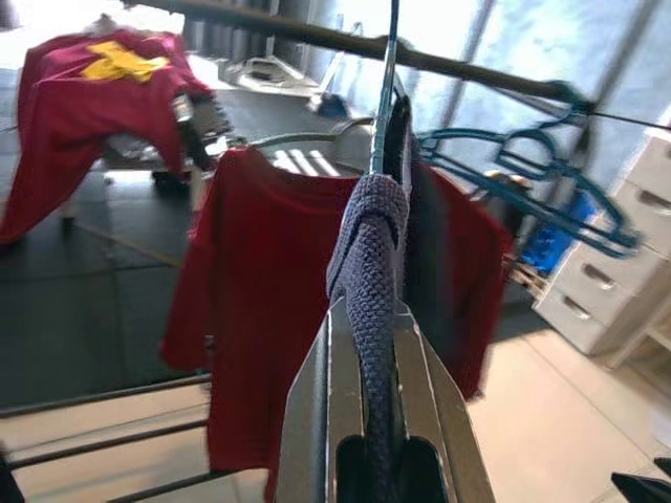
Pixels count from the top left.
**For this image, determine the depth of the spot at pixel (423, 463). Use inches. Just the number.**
2.6

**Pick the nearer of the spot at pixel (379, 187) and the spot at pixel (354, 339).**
spot at pixel (354, 339)

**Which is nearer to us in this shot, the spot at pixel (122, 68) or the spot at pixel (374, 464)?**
spot at pixel (374, 464)

